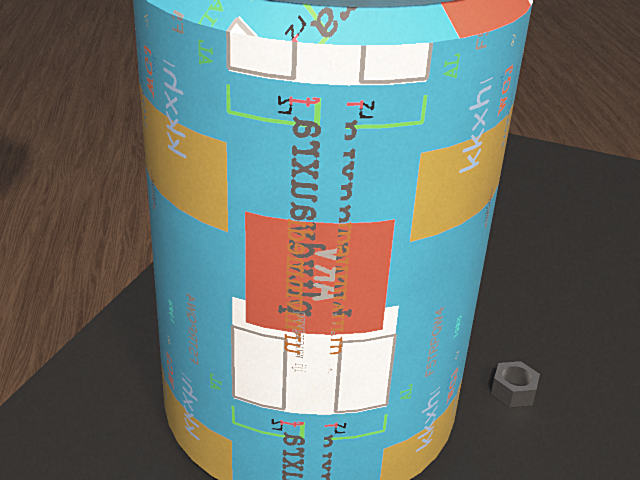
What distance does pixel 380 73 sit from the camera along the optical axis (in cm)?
14.8

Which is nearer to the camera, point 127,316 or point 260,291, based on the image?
point 260,291

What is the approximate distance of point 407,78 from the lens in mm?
150

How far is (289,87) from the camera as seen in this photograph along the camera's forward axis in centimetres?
14.9

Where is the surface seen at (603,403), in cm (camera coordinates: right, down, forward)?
(8.7, 5.0, 25.4)

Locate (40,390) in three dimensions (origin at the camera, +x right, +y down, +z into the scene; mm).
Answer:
(-84, 45, 248)

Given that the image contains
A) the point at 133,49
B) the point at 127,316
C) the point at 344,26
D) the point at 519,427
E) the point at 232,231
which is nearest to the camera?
the point at 344,26

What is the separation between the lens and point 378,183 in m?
0.160

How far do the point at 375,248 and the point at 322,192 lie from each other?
0.058 feet

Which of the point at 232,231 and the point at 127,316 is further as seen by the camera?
the point at 127,316

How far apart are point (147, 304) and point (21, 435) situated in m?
0.067

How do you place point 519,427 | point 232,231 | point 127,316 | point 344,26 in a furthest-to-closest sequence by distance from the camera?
1. point 127,316
2. point 519,427
3. point 232,231
4. point 344,26

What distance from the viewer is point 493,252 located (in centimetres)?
32.3

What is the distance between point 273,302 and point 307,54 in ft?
0.184

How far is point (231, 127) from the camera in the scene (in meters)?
0.157

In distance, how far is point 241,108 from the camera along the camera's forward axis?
0.506ft

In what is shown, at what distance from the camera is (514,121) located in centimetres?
159.2

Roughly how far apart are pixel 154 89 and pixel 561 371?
165 mm

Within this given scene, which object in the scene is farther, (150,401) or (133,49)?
(133,49)

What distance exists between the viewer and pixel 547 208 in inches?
13.93

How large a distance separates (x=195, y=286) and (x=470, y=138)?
0.069 metres

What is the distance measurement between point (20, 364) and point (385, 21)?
0.905 m

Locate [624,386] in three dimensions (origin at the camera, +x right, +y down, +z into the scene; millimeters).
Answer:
(96, 46, 261)
